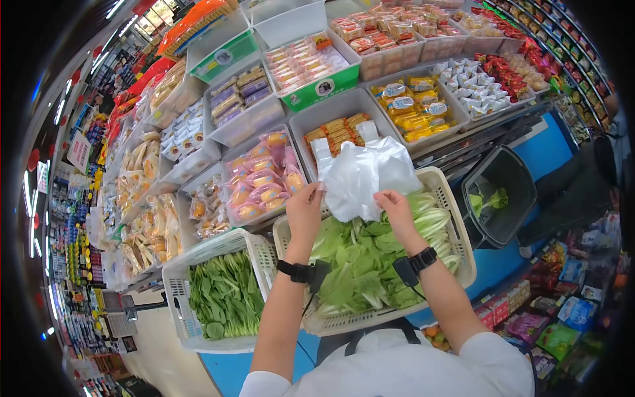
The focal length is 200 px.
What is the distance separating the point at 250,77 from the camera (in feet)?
2.163

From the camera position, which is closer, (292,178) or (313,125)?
(292,178)

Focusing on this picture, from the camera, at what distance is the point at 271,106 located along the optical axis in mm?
668

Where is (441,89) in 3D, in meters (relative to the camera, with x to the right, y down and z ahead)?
(0.440, -0.446, 0.602)

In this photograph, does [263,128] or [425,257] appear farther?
[263,128]

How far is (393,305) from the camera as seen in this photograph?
0.591m

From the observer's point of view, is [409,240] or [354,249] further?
[354,249]

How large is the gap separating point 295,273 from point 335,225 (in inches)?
14.99

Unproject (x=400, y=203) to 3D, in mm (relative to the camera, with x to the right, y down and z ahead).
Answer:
(164, -4, 438)

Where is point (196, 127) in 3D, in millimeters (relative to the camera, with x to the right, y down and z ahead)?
(-495, -294, 611)

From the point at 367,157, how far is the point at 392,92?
0.945 feet

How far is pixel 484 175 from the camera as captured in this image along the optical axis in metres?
1.019

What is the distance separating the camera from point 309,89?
29.22 inches

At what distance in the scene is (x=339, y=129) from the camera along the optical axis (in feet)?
2.488

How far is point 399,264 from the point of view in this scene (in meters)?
0.398

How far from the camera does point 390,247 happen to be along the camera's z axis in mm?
612

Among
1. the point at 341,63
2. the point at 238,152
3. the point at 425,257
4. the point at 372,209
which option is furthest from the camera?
the point at 238,152

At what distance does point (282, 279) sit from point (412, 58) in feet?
2.842

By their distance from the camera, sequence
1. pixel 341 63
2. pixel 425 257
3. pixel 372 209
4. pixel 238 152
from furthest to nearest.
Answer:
pixel 238 152, pixel 341 63, pixel 372 209, pixel 425 257

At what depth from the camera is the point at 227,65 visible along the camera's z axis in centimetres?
59.2

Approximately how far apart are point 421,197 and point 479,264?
0.617 meters

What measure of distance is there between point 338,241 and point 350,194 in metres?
0.281

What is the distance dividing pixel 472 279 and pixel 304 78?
843mm
